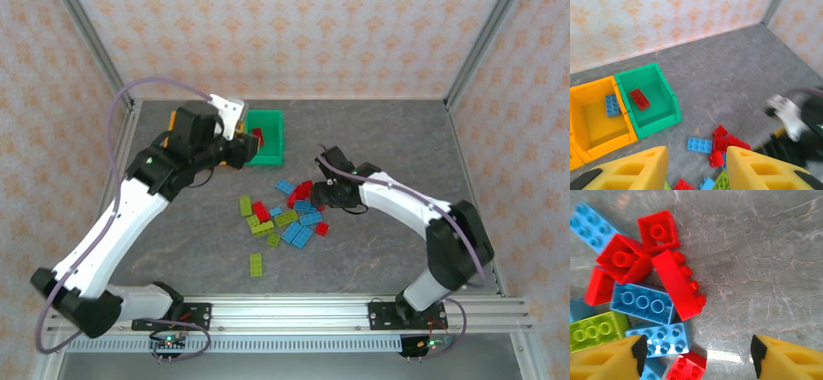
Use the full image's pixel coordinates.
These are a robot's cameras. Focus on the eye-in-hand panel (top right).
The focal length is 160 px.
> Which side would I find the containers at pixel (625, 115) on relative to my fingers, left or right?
For the containers at pixel (625, 115), it's left.
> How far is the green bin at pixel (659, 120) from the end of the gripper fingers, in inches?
It's 12.5 inches.
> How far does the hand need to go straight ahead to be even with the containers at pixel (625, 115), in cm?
23.3 centimeters in the pointing direction.
